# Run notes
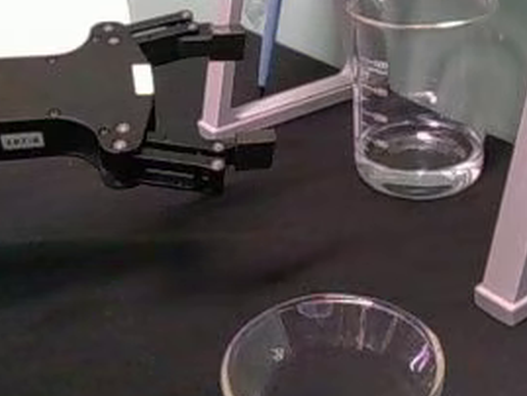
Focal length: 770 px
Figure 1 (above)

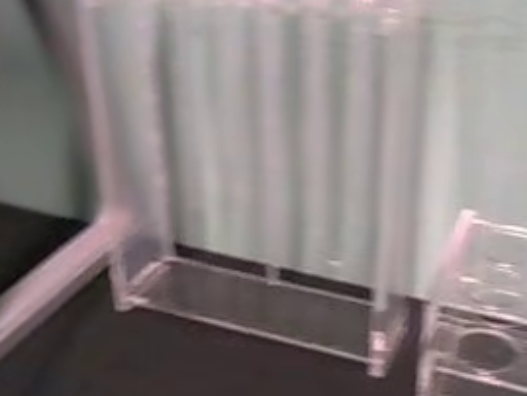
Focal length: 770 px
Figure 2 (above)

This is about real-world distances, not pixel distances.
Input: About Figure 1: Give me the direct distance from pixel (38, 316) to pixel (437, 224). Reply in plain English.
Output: Just about 23.2 cm.
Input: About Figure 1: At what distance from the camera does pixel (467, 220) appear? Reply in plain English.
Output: 46.0 cm.
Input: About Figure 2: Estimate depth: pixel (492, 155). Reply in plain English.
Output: Around 37.8 cm.
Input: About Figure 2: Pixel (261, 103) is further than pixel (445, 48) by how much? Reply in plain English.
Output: Roughly 5.5 cm farther from the camera.
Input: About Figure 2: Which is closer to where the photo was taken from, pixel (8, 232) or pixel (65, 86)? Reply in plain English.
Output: The nearer one is pixel (65, 86).
